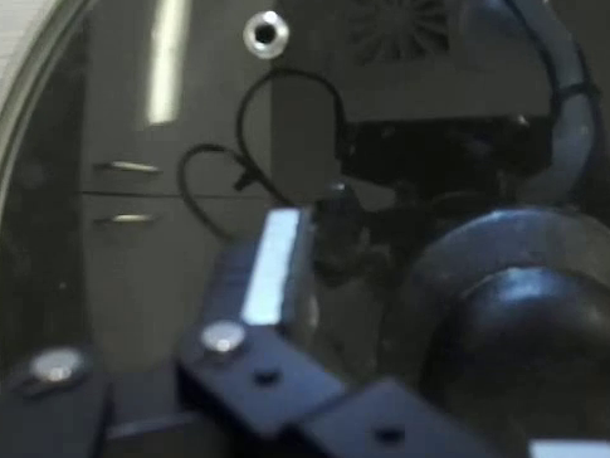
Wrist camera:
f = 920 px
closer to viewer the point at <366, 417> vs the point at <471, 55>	the point at <366, 417>
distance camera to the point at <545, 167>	21.7 cm
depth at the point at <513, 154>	21.7 cm
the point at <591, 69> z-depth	21.3 cm
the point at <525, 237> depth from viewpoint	19.2 cm
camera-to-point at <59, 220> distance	23.3 cm
